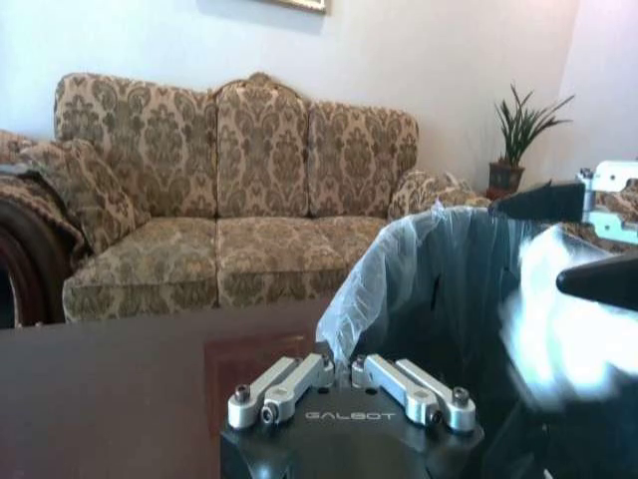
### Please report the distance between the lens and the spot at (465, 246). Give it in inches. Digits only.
11.5

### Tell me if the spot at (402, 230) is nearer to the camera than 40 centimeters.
Yep

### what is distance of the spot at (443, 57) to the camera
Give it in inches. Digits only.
97.0

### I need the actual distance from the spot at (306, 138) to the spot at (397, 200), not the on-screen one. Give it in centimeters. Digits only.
65.0

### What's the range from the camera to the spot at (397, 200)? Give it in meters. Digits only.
2.094

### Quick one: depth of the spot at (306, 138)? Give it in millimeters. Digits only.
1982

